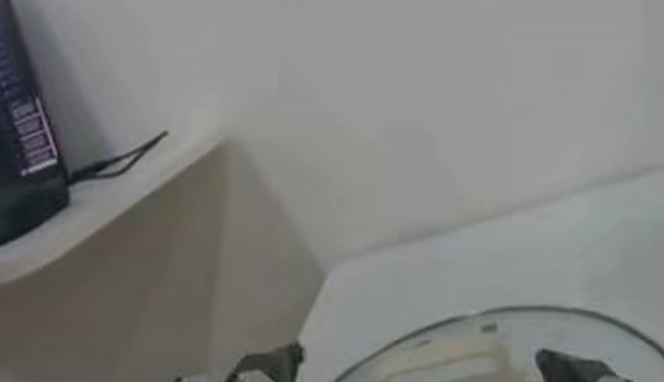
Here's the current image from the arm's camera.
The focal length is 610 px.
camera-to-point at [243, 105] distance	705 millimetres.
the point at [133, 131] depth value	747 millimetres.
closest between the point at [129, 362] and the point at [223, 107]	The point at [223, 107].
the point at [291, 151] compared to the point at [606, 17], nearer	The point at [606, 17].
the point at [392, 193] distance from lens	701 millimetres.
the point at [392, 193]–the point at [133, 131] distance	316 millimetres.
range the point at [606, 17] to the point at [291, 151]	368 millimetres.
